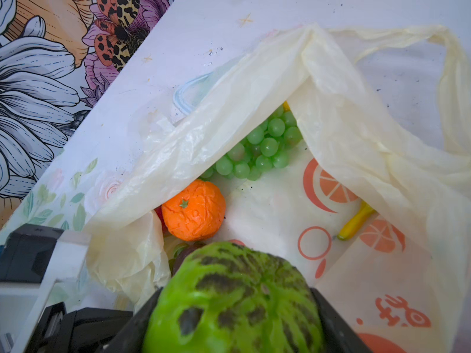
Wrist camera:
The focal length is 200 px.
- jaw tip to the green round fruit at (236, 302) distance: 3 cm
